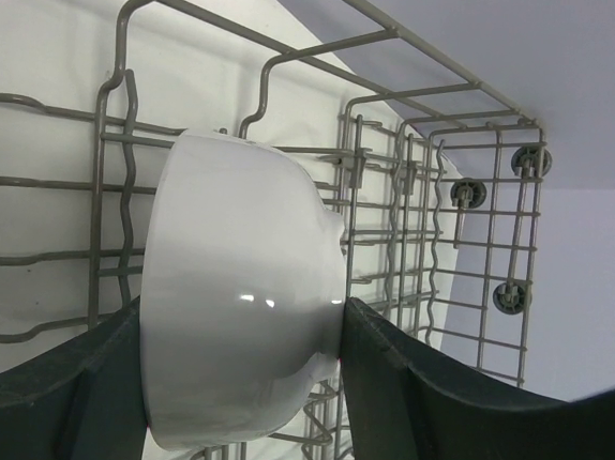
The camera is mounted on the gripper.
How long is the small white bowl, measured along its longest visible side, in inches? Round it.
Approx. 3 inches.
What's the small white bowl's width, in inches? Round it.
Approx. 2 inches.
At what distance from the camera does the small white bowl appear, in inches? Round it.
Approx. 5 inches.
